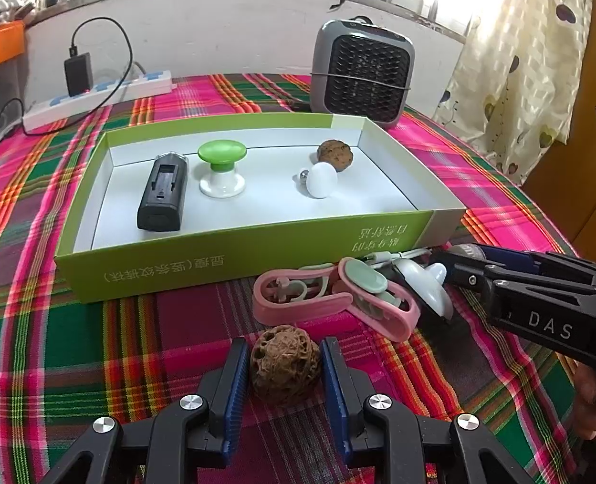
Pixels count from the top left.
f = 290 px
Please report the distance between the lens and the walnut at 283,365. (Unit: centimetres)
approximately 9.5 centimetres

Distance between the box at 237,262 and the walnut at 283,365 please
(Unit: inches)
approximately 2.3 inches

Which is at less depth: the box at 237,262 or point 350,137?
the box at 237,262

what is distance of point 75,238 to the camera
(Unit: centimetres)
approximately 12.1 centimetres

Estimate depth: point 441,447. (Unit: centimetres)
approximately 5.8 centimetres

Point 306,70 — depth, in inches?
approximately 22.4 inches

